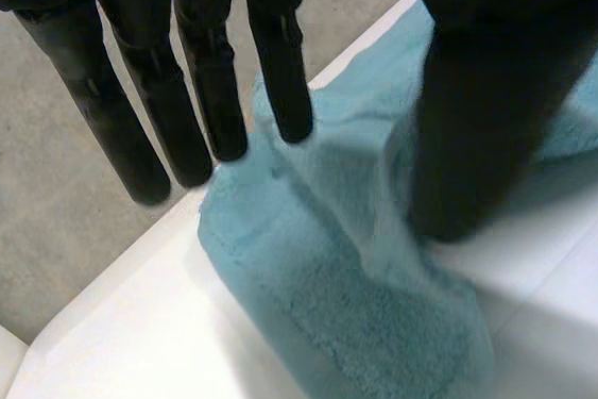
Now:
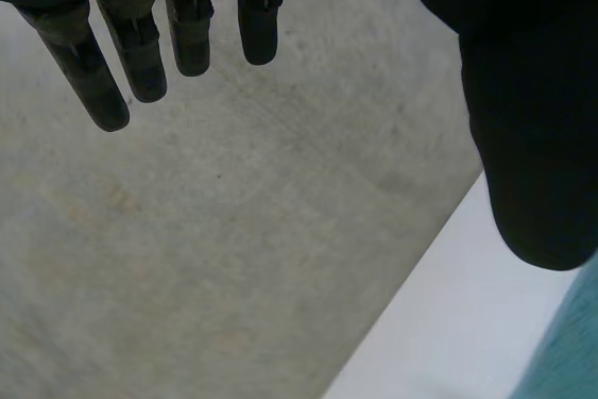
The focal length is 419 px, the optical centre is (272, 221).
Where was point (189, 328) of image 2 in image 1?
[35, 113]
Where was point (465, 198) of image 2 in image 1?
[347, 49]
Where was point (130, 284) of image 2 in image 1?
out of view
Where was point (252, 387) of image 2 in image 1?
[99, 188]
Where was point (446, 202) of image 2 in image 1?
[329, 49]
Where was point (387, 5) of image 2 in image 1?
out of view
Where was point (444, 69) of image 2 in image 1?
out of view
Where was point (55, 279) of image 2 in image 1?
out of view
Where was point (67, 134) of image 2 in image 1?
out of view
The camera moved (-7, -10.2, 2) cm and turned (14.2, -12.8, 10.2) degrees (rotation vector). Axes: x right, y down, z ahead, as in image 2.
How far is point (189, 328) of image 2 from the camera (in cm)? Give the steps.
Same point in image 1: (35, 113)
Lens distortion: small
Without the rotation = (35, 113) rotated by (-14.2, 12.8, -10.2) degrees = (145, 255)
Disparity in y = 255 - 328 = -73 px
Pixels from centre = 255 - 221 = 34 px
Depth = (focal length × move down - pixels from centre × move ahead) / disparity = (419 × (-10.2) - 34 × 2) / (-73) = (-4273.8 - 68) / (-73) = -4341.8 / (-73) = 59.5 cm
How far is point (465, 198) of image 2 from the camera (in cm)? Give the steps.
Same point in image 1: (347, 49)
Lens distortion: small
Without the rotation = (347, 49) rotated by (-14.2, 12.8, -10.2) degrees = (417, 136)
Disparity in y = 136 - 198 = -62 px
Pixels from centre = 136 - 221 = -85 px
Depth = (focal length × move down - pixels from centre × move ahead) / disparity = (419 × (-10.2) - (-85) × 2) / (-62) = (-4273.8 - (-170)) / (-62) = -4103.8 / (-62) = 66.2 cm
